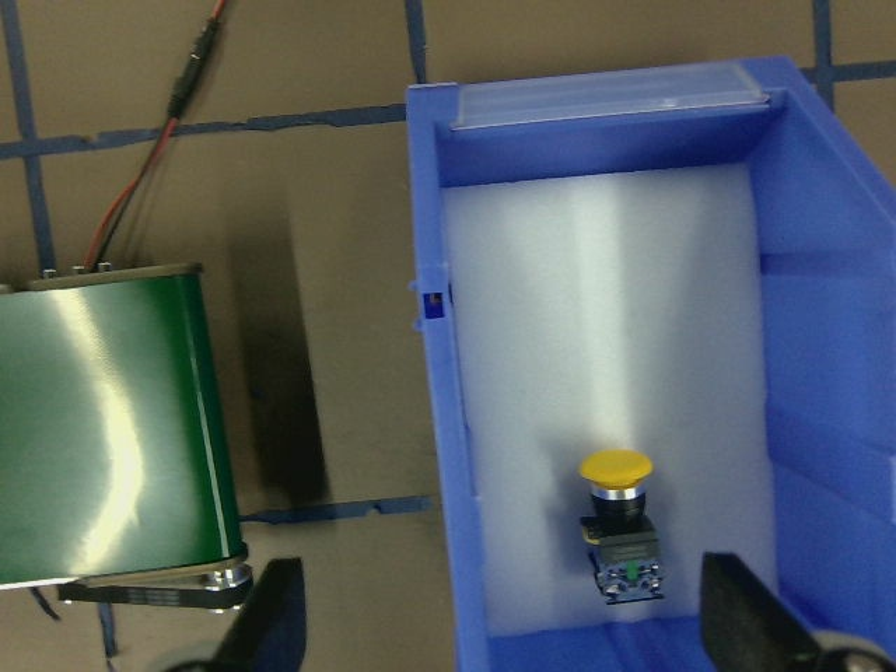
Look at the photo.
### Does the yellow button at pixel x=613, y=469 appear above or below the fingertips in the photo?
Above.

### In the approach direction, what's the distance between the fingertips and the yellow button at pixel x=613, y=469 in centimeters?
19.3 cm.

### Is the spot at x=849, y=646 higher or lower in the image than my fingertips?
Lower.

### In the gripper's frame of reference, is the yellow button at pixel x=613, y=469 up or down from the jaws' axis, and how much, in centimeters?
Down: 3.7 cm.

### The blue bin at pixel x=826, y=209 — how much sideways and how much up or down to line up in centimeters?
Right: 16.3 cm; up: 10.0 cm.

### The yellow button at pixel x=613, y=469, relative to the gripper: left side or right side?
Right.

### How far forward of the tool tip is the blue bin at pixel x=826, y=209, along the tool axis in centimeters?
15.5 cm.

